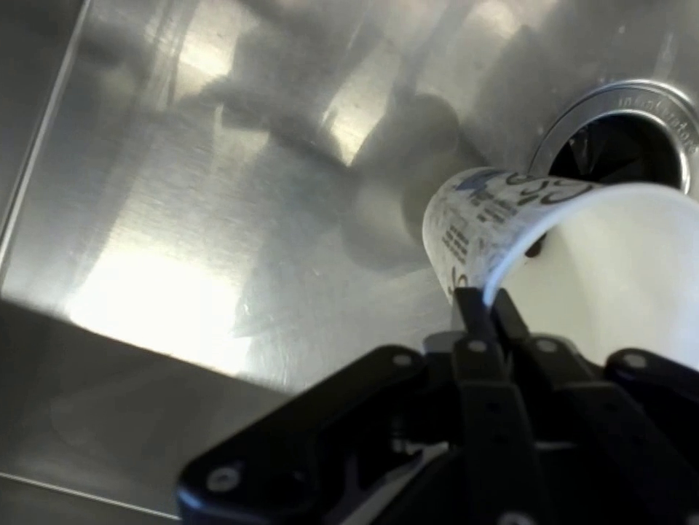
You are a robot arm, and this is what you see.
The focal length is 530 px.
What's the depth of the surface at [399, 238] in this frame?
The surface at [399, 238] is at a depth of 0.292 m.
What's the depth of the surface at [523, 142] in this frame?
The surface at [523, 142] is at a depth of 0.285 m.
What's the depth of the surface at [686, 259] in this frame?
The surface at [686, 259] is at a depth of 0.178 m.
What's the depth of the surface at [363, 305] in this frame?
The surface at [363, 305] is at a depth of 0.300 m.
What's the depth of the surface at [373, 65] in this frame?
The surface at [373, 65] is at a depth of 0.264 m.
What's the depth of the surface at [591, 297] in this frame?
The surface at [591, 297] is at a depth of 0.227 m.
